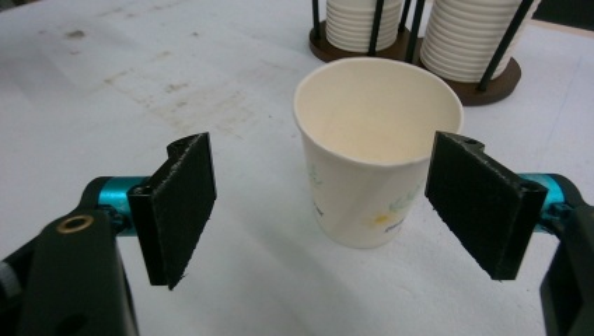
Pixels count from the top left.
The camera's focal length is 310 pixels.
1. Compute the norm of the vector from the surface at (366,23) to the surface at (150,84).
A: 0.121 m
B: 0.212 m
B
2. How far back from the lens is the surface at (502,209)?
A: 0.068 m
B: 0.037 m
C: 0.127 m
A
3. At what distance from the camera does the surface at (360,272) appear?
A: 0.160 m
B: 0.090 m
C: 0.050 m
A
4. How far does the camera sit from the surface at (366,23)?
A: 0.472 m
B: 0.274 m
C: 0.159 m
B
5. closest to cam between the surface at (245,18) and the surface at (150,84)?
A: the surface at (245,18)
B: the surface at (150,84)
B
